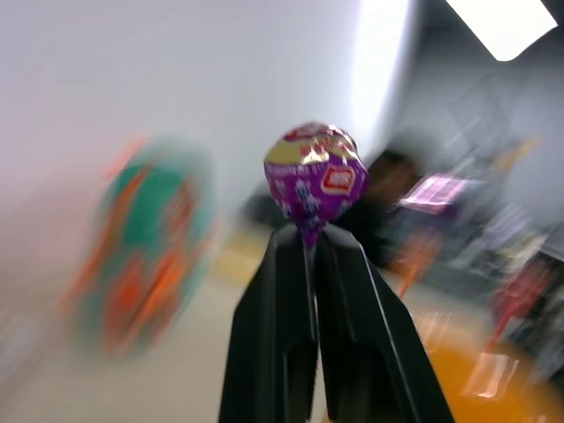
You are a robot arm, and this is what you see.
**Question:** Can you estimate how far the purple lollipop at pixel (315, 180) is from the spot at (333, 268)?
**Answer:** 2.4 cm

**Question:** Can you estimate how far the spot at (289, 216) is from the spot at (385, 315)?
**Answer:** 3.8 cm

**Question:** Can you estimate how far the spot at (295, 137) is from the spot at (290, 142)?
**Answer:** 0.3 cm

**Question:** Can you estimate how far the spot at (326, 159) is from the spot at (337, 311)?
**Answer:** 3.9 cm

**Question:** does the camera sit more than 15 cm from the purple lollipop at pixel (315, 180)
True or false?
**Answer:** False

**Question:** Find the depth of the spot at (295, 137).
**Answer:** 9.7 cm

